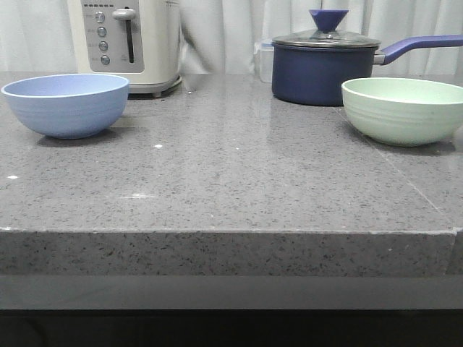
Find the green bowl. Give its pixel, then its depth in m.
(404, 112), 0.341 m
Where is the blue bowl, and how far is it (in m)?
(56, 105), 0.356 m
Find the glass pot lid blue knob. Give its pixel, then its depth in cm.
(328, 20), 55.3 cm
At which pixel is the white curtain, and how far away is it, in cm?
(217, 36), 83.8 cm
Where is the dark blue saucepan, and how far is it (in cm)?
(313, 68), 52.5 cm
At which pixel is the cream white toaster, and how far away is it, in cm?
(138, 41), 54.4 cm
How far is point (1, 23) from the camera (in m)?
0.800
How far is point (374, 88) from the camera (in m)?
0.456
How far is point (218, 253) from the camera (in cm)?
25.1
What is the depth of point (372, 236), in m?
0.245
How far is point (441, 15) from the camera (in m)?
0.774
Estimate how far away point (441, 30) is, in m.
0.785
